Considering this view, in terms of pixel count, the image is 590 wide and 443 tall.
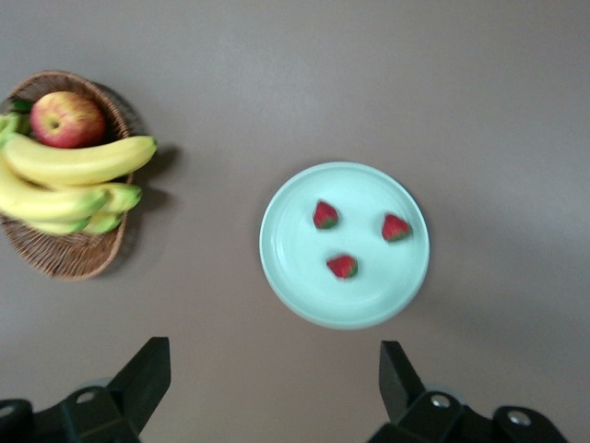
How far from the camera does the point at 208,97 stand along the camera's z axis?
0.44 m

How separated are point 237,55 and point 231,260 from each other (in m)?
0.26

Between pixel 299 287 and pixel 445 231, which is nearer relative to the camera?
pixel 445 231

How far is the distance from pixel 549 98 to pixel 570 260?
180mm

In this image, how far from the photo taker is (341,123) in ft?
1.37

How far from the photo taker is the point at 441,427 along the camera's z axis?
92mm

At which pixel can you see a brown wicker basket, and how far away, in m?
(69, 258), 0.517 m

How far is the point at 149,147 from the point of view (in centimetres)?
42.0

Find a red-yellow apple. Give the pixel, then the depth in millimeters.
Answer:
(67,120), 411 millimeters

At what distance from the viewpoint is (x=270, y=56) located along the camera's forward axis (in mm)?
417

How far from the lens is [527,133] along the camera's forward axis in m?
0.38

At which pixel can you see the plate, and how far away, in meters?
[295,276], 0.458 meters

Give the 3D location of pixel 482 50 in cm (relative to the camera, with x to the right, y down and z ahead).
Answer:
(19.5, -18.5, 37.3)

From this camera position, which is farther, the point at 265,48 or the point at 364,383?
the point at 364,383

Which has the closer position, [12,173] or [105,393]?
[105,393]

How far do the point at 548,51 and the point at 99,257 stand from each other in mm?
595

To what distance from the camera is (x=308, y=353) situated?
488 millimetres

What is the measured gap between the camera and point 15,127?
426mm

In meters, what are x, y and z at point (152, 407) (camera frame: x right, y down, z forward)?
(-0.055, 0.069, 0.134)

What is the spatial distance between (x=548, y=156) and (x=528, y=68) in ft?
0.31
